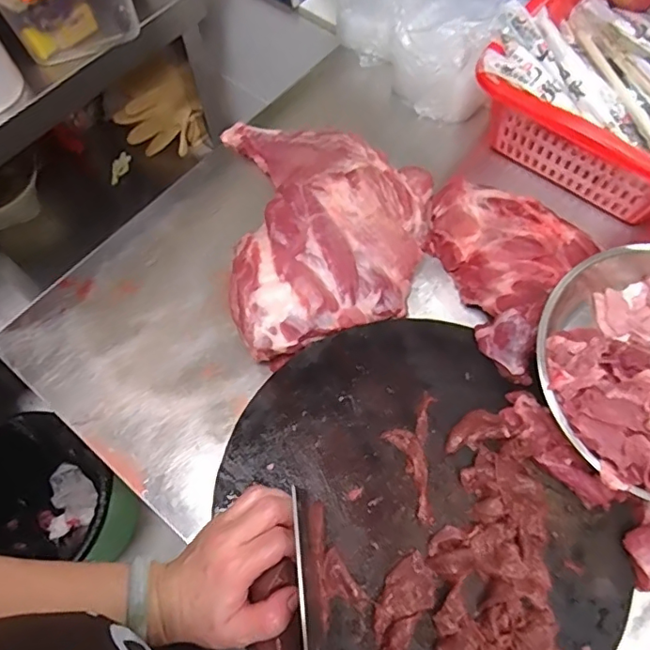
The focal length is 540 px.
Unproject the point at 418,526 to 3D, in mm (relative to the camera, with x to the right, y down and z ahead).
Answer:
(76, 163, 438)

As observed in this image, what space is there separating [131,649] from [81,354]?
351 millimetres

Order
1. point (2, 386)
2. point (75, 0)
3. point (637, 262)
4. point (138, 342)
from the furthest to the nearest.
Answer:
point (2, 386)
point (75, 0)
point (138, 342)
point (637, 262)

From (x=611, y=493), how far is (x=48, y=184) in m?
1.098

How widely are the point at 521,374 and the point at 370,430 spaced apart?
0.141 m

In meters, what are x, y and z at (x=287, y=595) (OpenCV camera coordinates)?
(-0.026, 0.188, 0.375)

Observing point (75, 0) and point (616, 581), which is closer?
point (616, 581)

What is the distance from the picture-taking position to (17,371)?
0.568 m

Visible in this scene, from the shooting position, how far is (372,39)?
2.160ft

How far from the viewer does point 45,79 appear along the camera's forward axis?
2.555ft

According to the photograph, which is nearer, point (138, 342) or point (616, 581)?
point (616, 581)

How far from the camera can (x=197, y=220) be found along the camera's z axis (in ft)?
2.116

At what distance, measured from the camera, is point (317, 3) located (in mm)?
772

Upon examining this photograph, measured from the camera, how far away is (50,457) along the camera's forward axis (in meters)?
1.160

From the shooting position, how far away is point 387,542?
43.4 cm

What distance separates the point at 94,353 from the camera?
56.7cm

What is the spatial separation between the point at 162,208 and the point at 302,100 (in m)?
0.254

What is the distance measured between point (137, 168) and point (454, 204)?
0.795 m

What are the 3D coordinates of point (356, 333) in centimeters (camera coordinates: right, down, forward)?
(3.0, 0.8, 50.8)

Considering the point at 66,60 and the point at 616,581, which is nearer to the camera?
the point at 616,581

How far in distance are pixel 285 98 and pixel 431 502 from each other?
53.6 cm

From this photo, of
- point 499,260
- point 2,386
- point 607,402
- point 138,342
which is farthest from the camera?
point 2,386

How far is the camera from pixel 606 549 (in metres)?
0.422
